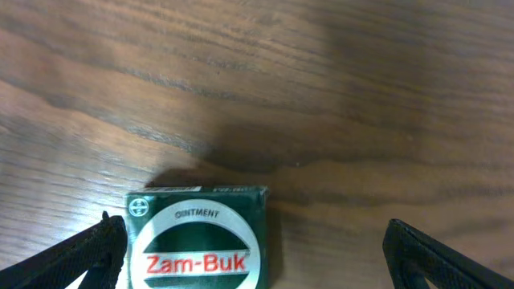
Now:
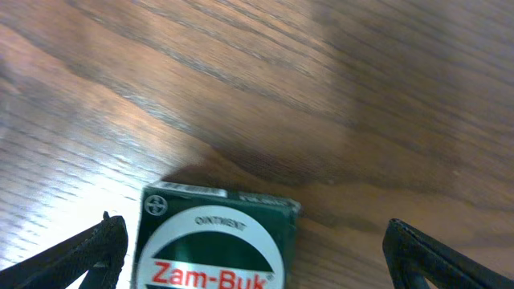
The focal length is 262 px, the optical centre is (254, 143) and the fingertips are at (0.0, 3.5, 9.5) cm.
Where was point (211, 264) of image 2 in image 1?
[194, 250]
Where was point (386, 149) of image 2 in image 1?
[343, 127]
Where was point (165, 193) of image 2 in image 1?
[146, 196]
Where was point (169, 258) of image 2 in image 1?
[157, 251]
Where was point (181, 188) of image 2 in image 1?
[160, 190]
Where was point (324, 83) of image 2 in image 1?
[277, 77]
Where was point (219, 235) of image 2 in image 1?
[197, 224]
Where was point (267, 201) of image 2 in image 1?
[237, 189]
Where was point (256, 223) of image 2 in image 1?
[229, 209]
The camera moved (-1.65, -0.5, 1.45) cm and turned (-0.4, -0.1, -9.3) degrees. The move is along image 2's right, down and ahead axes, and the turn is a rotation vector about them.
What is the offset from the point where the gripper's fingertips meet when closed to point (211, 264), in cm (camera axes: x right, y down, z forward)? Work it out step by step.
Same point in image 1: (194, 250)
Lens distortion: small
Without the rotation = (194, 250) rotated by (0.4, 0.1, 9.3) degrees = (178, 237)
Shift in x = 178 - 211 = -33 px
Pixels from centre = 178 - 254 = -76 px
Depth = (focal length * move right - pixels from centre * move ahead) / shift = (262 * (-1.65) - (-76) * 1.45) / (-33) = (-432.3 - (-110.2)) / (-33) = -322.1 / (-33) = 9.8 cm
Right of the camera = (x - centre x) * depth / focal length = (211 - 254) * 9.8 / 262 = -1.6 cm
Down from the camera = (y - centre y) * depth / focal length = (264 - 143) * 9.8 / 262 = 4.5 cm
Offset = (right, down, depth) - fingertips = (-1.6, 4.5, 9.8) - (0.0, 3.5, 9.5) = (-1.6, 1.0, 0.3) cm
If I closed now, would that point be between the fingertips? maybe
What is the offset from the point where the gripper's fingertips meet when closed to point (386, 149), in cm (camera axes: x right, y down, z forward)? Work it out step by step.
Same point in image 1: (343, 127)
Lens distortion: small
Without the rotation = (343, 127) rotated by (0.4, 0.1, 9.3) degrees = (345, 140)
Shift in x = 345 - 386 = -41 px
Pixels from centre = 345 - 254 = 91 px
Depth = (focal length * move right - pixels from centre * move ahead) / shift = (262 * (-1.65) - 91 * 1.45) / (-41) = (-432.3 - 131.95) / (-41) = -564.25 / (-41) = 13.8 cm
Right of the camera = (x - centre x) * depth / focal length = (386 - 254) * 13.8 / 262 = 7.0 cm
Down from the camera = (y - centre y) * depth / focal length = (149 - 143) * 13.8 / 262 = 0.3 cm
Offset = (right, down, depth) - fingertips = (7.0, 0.3, 13.8) - (0.0, 3.5, 9.5) = (7.0, -3.2, 4.3) cm
If I closed now, would that point be between the fingertips? no
